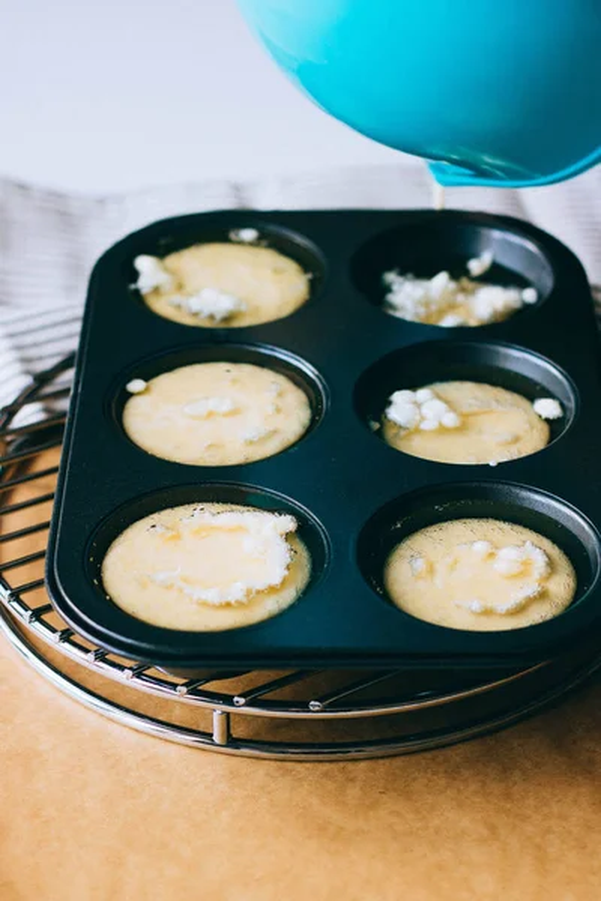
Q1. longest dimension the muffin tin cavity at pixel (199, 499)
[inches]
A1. 2.6

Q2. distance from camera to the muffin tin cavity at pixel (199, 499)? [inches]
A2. 24.7

